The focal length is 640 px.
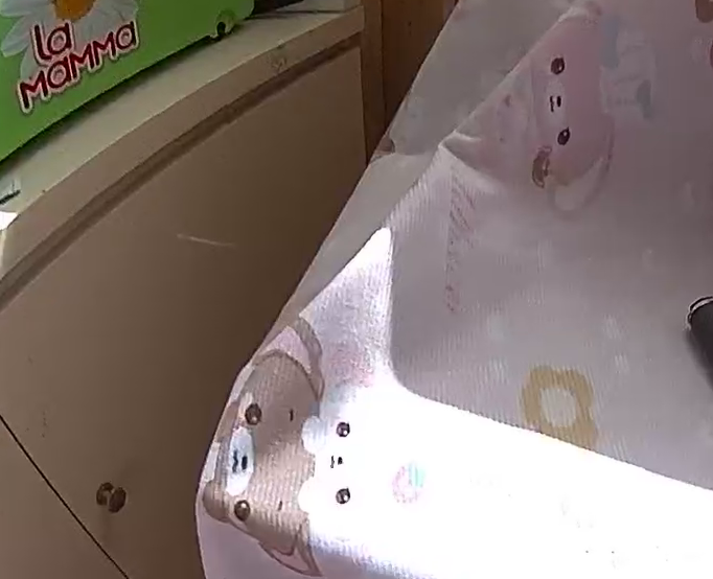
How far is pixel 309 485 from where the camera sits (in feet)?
0.58

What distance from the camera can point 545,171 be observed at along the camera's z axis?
0.25 metres

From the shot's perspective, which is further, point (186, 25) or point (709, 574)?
point (186, 25)

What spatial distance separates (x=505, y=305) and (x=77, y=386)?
27.8 centimetres

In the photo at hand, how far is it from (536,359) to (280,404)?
8.5cm

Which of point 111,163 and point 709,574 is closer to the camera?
point 709,574

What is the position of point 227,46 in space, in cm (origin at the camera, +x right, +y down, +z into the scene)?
(-10.9, -19.5, 48.1)

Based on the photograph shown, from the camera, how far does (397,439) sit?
187mm

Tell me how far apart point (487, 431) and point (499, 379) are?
22 mm

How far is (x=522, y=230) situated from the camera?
238mm

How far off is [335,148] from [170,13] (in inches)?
8.36

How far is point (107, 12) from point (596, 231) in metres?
0.34

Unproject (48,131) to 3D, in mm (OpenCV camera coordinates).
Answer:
(-210, -116, 392)

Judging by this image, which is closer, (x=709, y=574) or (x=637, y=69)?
(x=709, y=574)

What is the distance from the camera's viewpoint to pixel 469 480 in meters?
0.17

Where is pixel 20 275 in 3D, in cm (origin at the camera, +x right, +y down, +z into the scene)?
(-18.7, -1.8, 32.3)

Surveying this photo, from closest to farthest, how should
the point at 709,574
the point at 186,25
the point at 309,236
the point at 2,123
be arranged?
the point at 709,574
the point at 2,123
the point at 186,25
the point at 309,236

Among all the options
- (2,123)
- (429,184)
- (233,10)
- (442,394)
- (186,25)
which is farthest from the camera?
(233,10)

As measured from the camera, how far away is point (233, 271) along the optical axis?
49.9 cm

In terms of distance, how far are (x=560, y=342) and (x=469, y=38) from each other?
0.18 meters

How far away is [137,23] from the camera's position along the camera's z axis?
0.41 m

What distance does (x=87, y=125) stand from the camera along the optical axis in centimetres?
38.9

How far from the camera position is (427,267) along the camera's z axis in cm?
21.7
